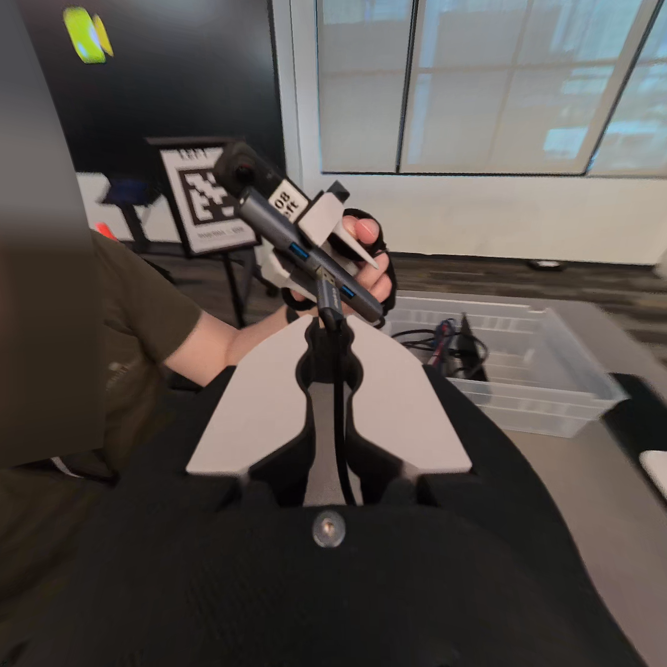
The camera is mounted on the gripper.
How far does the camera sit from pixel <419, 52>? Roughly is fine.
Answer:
211 cm.
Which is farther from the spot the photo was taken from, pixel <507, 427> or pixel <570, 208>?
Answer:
Pixel <570, 208>.
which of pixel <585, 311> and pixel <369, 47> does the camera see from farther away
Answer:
Pixel <369, 47>.
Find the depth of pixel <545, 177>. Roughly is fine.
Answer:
237 cm.
